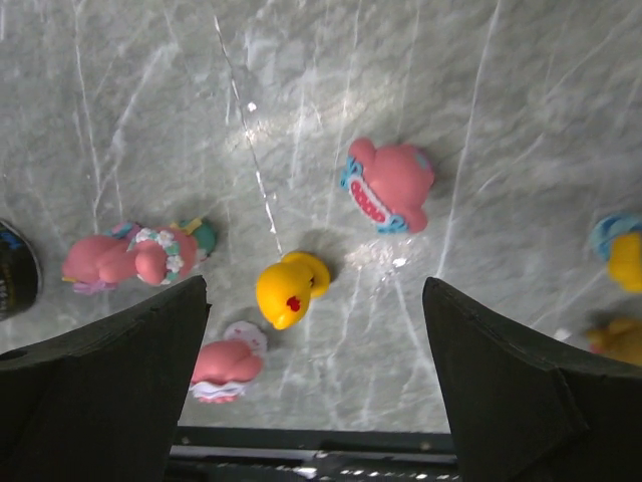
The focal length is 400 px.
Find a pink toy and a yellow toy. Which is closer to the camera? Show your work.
Pink toy: pixel (388, 180), depth ≈ 19.5 cm
Yellow toy: pixel (288, 285), depth ≈ 23.6 cm
Compare the depths: 19.5 < 23.6
Closer to the camera: pink toy
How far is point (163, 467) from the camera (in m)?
0.11
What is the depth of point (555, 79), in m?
0.21
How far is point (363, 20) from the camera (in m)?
0.23
